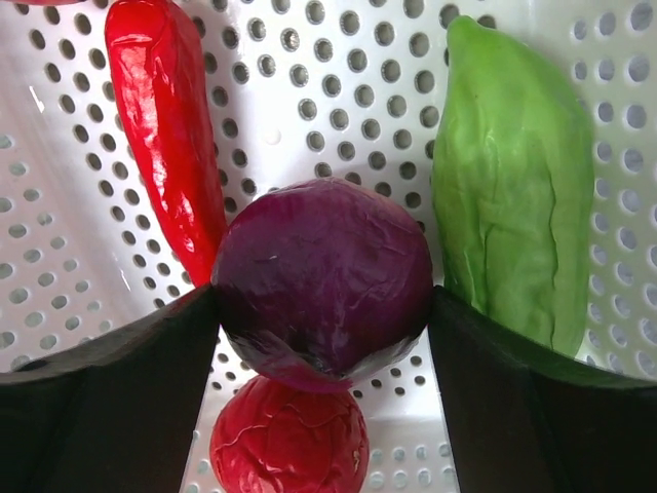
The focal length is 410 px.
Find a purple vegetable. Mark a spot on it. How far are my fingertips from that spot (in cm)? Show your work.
Where the fingertips would meet: at (322, 294), depth ~ 14.9 cm
Purple vegetable: at (322, 279), depth ~ 10.4 cm
Forward = object depth - fingertip depth = 10.4 - 14.9 = -4.5 cm
Right of the fingertips ~ 0.2 cm
Down from the fingertips ~ -0.9 cm
Straight-line distance = sqrt(forward**2 + right**2 + down**2) = sqrt((-4.5)**2 + 0.2**2 + (-0.9)**2) = 4.6 cm
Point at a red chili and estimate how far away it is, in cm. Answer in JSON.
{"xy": [151, 36], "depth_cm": 12.0}
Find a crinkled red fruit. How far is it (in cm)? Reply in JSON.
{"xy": [283, 439], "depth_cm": 14.8}
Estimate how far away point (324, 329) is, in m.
0.104
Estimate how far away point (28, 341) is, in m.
0.158
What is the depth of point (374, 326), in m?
0.106
